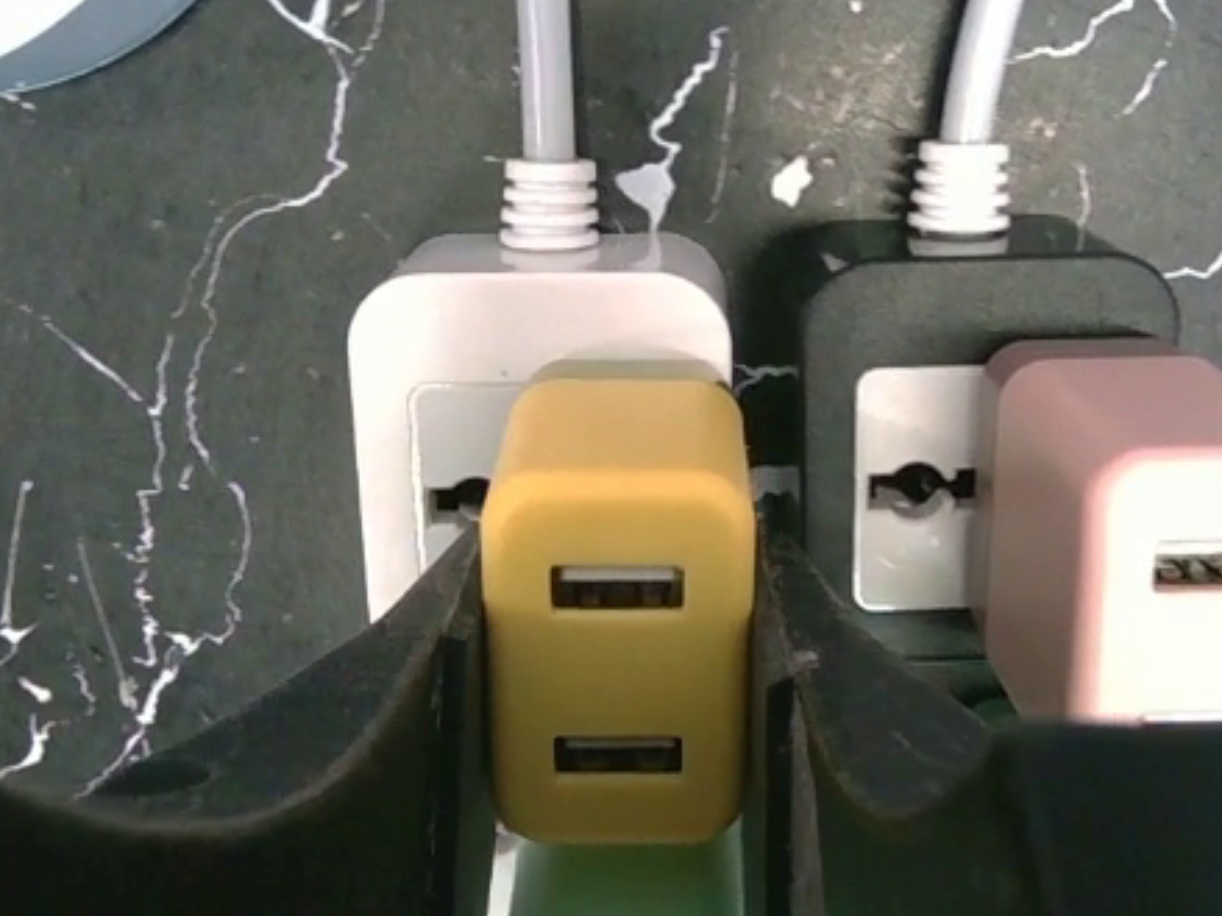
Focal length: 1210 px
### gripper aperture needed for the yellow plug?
2.5 centimeters

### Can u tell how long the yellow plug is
4.9 centimeters

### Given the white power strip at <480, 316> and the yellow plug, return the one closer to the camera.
The yellow plug

